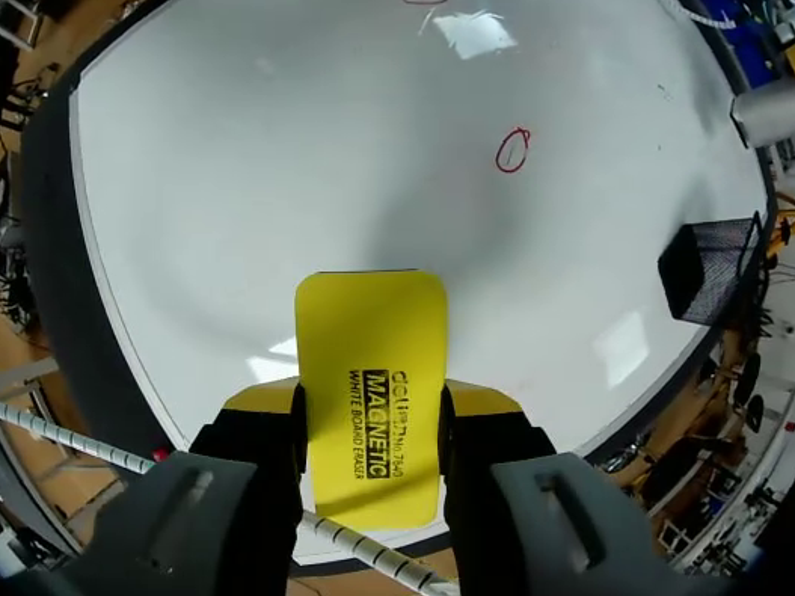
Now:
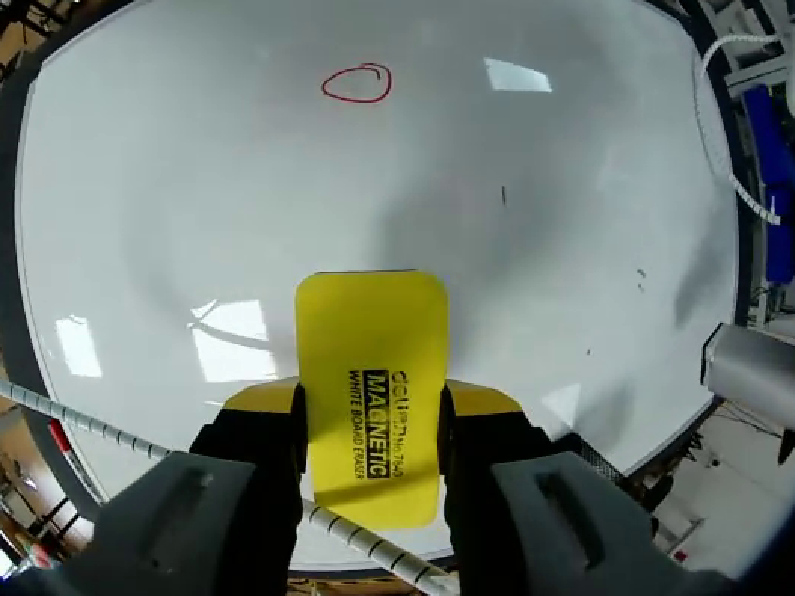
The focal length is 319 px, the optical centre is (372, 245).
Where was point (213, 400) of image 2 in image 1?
hidden
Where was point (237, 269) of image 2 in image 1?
[392, 127]
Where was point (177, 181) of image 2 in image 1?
[305, 81]
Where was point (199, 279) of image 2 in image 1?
[356, 149]
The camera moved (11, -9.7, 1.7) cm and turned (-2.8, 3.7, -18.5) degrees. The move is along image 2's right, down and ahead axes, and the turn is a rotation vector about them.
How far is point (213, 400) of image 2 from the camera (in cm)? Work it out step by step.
In image 1: hidden, so can't triangulate
Depth ≈ 18.5 cm
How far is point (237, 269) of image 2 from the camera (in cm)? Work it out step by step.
In image 1: (392, 127)
Lens distortion: too large to triangulate
Depth ≈ 18.4 cm
